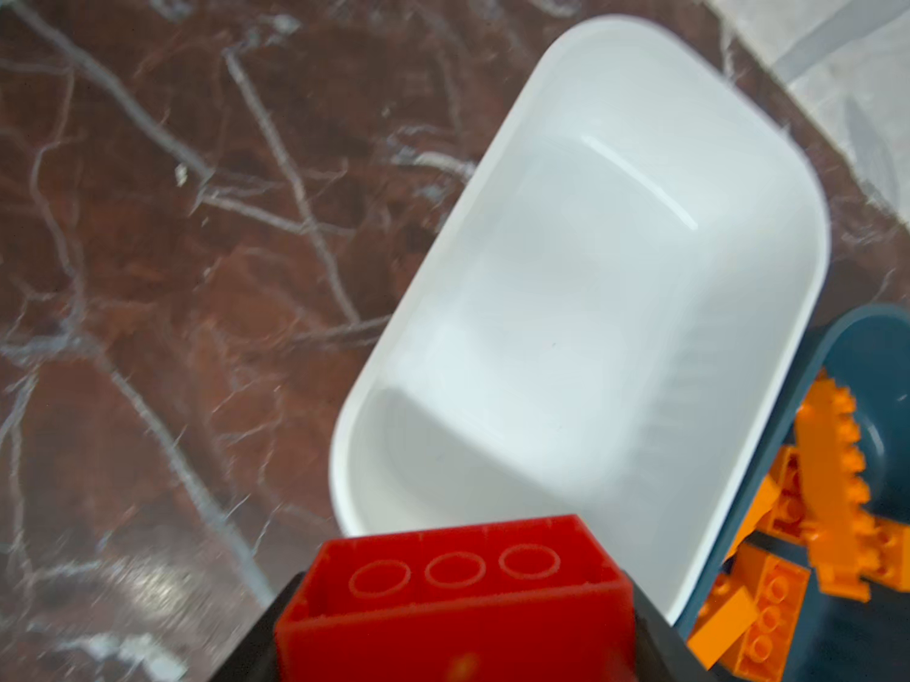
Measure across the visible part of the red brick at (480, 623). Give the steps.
True size ≈ 6.1 cm
Edges: (276, 645), (633, 608)
Size in the image = sqrt((633 - 276)^2 + (645 - 608)^2) = 359 px
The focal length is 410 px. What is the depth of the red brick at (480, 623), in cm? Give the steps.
Distance from the camera = focal length * true size / size in the image = 410 * 6.1 / 359 = 7.0 cm
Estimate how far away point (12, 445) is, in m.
0.182
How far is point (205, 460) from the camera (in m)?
0.198
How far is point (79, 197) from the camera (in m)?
0.190
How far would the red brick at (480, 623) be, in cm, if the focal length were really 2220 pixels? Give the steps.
Distance from the camera = focal length * true size / size in the image = 2220 * 6.1 / 359 = 37.7 cm
